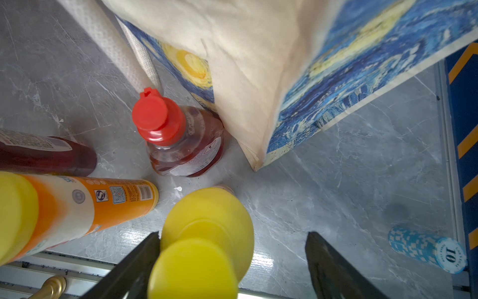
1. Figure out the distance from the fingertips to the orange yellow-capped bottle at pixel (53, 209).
4.9 in.
